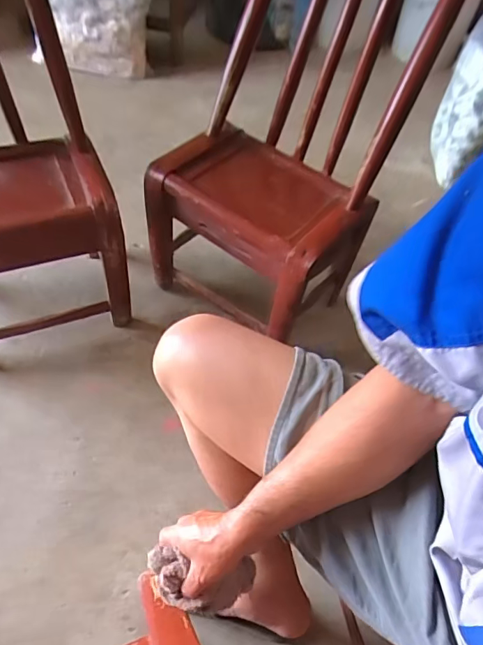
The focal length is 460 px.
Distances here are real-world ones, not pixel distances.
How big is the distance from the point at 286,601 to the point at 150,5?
2.04 meters

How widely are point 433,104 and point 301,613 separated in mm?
1503

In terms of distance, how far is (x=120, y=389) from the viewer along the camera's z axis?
937 millimetres

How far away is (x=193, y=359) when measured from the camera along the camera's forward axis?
1.637ft

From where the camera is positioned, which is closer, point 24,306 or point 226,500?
point 226,500

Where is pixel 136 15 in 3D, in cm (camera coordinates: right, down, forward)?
(-38.0, -108.0, 185.1)

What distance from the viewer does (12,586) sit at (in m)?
0.68

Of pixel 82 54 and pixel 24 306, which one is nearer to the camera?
pixel 24 306

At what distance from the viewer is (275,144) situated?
0.99m

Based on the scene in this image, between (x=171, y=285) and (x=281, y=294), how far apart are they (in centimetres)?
37.6

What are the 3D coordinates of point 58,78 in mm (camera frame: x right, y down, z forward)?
(-369, -479, 1018)

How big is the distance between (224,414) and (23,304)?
831mm

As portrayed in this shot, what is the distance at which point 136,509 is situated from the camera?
0.78 meters

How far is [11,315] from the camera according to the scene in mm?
1117

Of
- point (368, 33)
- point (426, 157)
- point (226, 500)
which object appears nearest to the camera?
point (226, 500)

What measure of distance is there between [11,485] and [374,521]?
660 mm

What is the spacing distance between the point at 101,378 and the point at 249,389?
1.815 ft

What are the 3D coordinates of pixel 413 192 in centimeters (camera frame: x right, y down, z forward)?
(57.0, -41.4, 161.7)

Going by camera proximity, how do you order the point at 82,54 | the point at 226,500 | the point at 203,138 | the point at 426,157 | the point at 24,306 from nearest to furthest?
the point at 226,500 < the point at 203,138 < the point at 24,306 < the point at 426,157 < the point at 82,54

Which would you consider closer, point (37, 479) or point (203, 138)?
point (37, 479)

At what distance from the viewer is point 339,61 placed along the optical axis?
88.0 cm

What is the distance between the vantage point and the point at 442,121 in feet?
5.00

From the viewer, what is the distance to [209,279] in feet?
4.07
